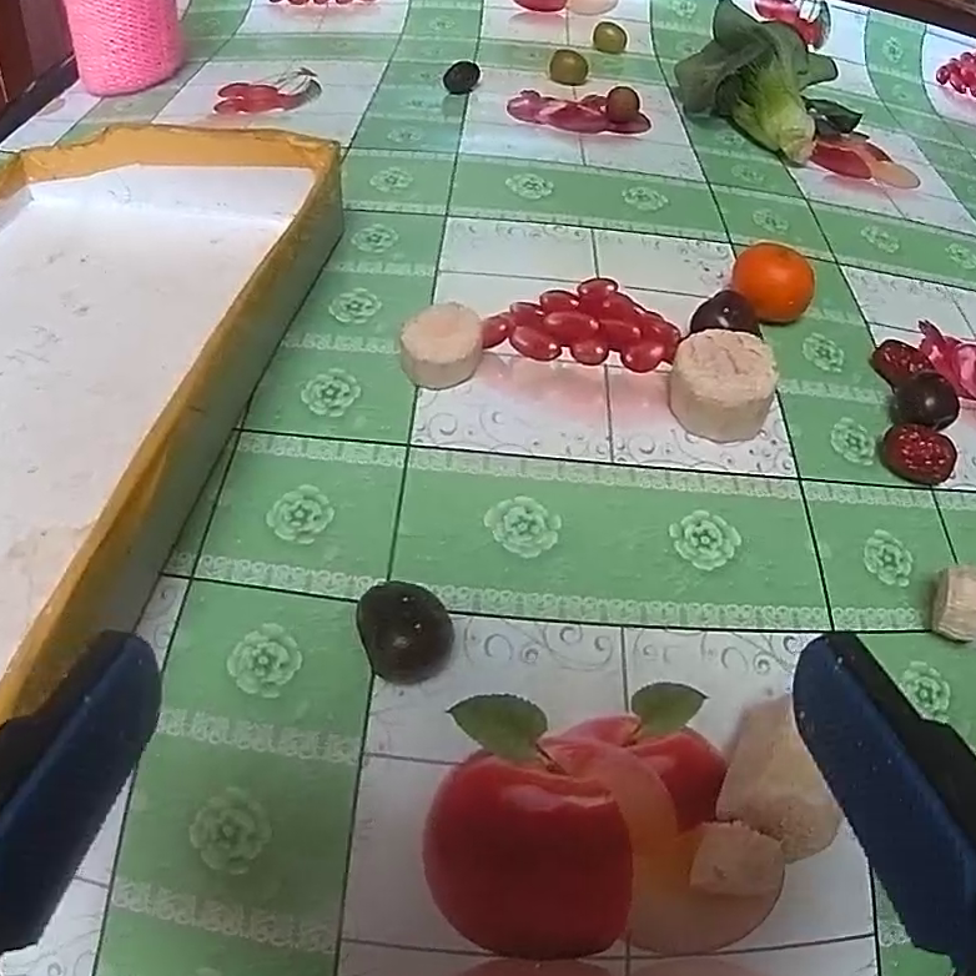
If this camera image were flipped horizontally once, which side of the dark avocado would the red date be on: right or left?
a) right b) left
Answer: b
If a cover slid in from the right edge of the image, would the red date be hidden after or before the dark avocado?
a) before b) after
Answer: a
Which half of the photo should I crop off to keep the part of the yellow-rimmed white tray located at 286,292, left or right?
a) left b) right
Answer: b
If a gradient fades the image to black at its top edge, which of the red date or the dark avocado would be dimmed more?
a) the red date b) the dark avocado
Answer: a
